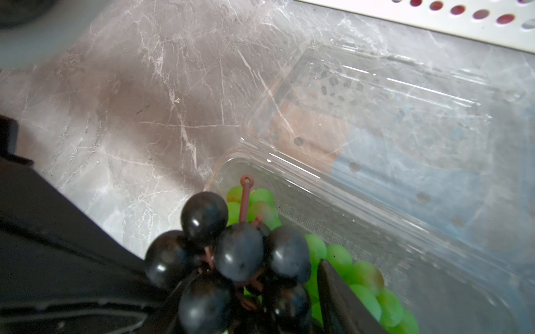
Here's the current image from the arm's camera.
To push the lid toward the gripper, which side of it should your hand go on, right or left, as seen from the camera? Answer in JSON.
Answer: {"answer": "right"}
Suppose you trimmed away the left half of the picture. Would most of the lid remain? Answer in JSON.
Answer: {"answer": "yes"}
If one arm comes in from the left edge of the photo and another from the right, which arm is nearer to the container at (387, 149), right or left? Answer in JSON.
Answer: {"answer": "right"}
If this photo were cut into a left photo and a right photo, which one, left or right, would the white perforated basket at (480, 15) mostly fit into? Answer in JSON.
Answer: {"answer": "right"}
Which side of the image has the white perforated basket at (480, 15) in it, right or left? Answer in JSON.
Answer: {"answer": "right"}
